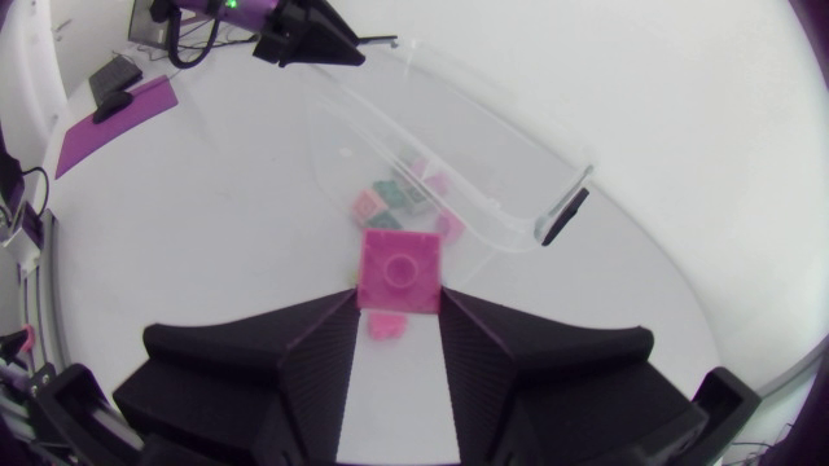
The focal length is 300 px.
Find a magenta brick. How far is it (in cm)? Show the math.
Position in the image: (398, 269)
Opposite edges: (397, 312), (403, 231)
Span in pixels = sqrt((403 - 397)^2 + (312 - 231)^2) = 81 px
True span ≈ 3.0 cm
Distance = focal length * true span / span in pixels = 300 * 3.0 / 81 = 11.1 cm
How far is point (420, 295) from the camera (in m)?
0.099
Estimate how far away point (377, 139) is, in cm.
19.2
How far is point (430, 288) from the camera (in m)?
0.100
